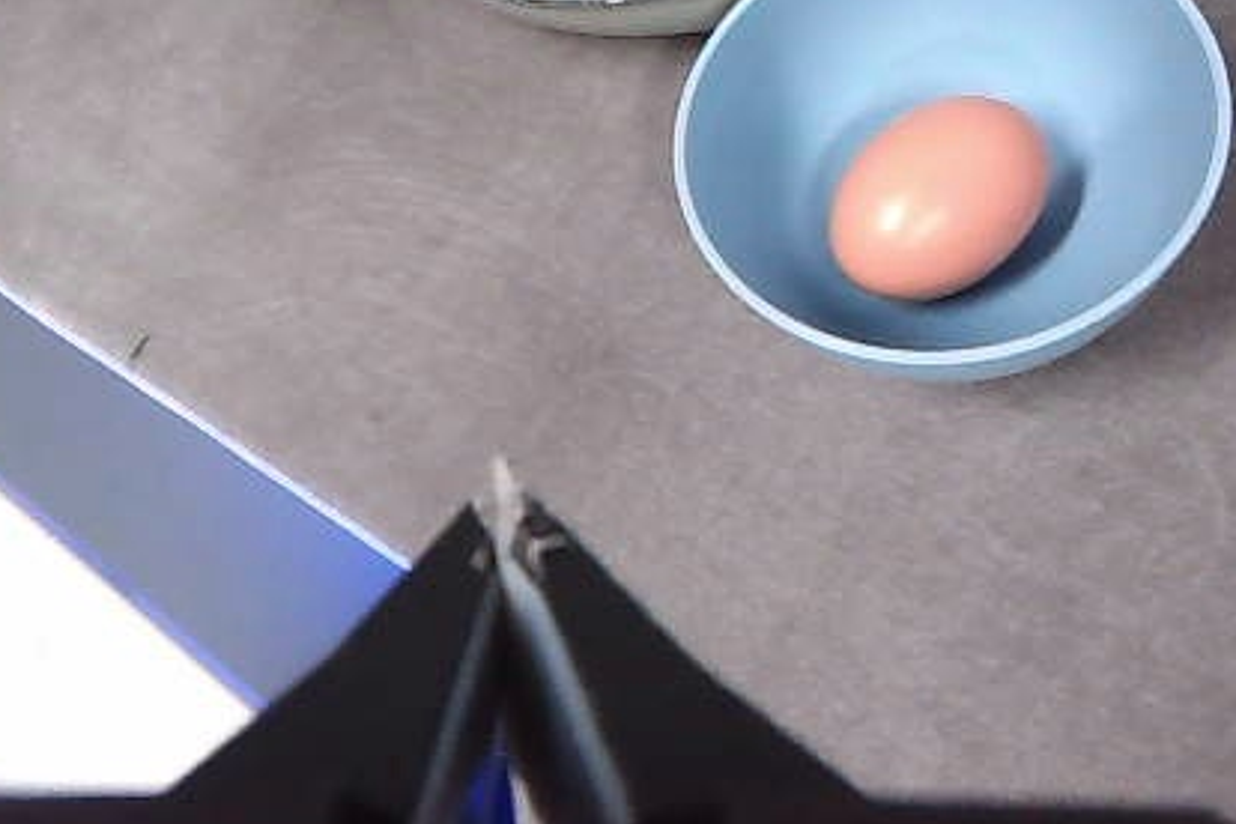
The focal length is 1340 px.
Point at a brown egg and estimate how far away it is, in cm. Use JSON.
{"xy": [935, 201], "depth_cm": 32.1}
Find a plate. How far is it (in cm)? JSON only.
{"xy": [750, 156], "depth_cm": 35.2}
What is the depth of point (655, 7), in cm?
37.2
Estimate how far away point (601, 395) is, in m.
0.371
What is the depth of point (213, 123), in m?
0.466
